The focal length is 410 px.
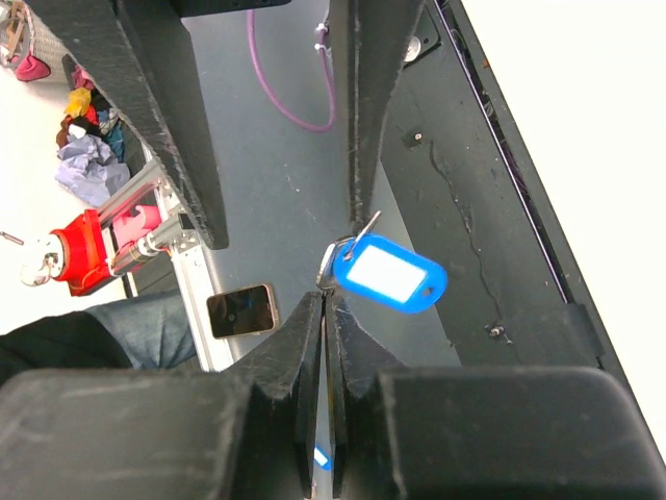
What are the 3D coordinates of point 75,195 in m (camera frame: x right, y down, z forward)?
(-1.413, -0.294, 2.245)

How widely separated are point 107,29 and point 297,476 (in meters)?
0.098

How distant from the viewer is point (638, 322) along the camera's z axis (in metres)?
0.379

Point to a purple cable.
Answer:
(276, 100)

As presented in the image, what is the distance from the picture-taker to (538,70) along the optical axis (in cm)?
42.0

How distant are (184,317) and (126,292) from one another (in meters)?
1.499

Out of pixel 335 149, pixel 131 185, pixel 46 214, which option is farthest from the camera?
pixel 46 214

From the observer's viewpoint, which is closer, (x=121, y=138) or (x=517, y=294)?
(x=517, y=294)

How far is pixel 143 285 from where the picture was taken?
221.7 cm

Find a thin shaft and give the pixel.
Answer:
(372,222)

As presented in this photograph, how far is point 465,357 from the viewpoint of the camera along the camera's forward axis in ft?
1.534

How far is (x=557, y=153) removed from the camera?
0.413 m

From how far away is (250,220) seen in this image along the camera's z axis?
65.3cm

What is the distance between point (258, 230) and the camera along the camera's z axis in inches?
25.34

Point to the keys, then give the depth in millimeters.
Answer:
(333, 261), 137 millimeters

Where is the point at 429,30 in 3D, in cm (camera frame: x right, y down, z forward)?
(11.6, -25.6, 47.8)

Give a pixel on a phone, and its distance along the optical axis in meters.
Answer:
[240,309], 0.657 meters

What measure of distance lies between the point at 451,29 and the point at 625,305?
1.141 feet

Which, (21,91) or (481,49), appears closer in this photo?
(481,49)

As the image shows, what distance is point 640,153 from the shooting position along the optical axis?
0.375 m

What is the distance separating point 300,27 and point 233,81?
145 mm
